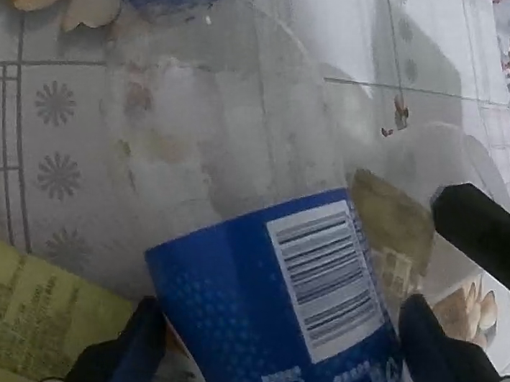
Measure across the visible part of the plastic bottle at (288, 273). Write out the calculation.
True span ≈ 5.0 cm
Edge pixels: (165, 312), (365, 249)
Apparent span = √((365 - 165)² + (312 - 249)²) = 210 px
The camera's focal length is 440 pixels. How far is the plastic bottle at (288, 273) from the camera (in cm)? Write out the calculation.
Depth = focal length × true span / apparent span = 440 × 5.0 / 210 = 10.5 cm
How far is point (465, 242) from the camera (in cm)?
12.7
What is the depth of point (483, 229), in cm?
12.4
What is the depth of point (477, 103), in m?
0.297
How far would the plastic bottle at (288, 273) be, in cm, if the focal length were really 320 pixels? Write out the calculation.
Depth = focal length × true span / apparent span = 320 × 5.0 / 210 = 7.6 cm
